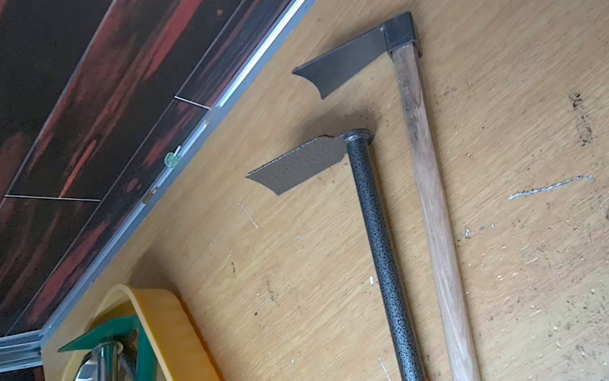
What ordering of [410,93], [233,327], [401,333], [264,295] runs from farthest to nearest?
[233,327]
[264,295]
[410,93]
[401,333]

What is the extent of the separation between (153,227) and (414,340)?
0.472 m

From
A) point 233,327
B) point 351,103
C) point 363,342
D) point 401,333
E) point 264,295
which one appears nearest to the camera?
point 401,333

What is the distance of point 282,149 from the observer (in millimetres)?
453

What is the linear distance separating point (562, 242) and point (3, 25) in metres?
0.537

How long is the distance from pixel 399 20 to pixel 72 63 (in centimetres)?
36.2

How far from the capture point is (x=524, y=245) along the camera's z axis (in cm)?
25.5

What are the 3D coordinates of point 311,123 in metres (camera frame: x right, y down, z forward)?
(0.013, -0.074, 0.428)

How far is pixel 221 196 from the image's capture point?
51.5 centimetres

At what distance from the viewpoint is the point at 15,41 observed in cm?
41.6

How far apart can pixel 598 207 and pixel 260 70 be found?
0.424 metres

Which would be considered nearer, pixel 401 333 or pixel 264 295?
pixel 401 333

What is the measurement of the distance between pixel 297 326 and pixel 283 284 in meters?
0.051

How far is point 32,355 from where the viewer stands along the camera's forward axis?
85.1cm

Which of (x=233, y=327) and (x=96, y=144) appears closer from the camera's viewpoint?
(x=233, y=327)

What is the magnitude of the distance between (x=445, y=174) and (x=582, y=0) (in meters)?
0.174

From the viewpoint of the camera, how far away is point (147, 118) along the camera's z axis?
55.3 cm

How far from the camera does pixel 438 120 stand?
32.2 cm

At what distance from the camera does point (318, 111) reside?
42.4 centimetres

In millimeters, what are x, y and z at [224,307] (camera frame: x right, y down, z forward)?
(-101, 148, 481)

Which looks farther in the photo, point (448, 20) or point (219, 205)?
point (219, 205)

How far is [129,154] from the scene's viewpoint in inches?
23.37

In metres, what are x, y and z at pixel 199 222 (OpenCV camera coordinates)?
(-0.144, 0.045, 0.539)
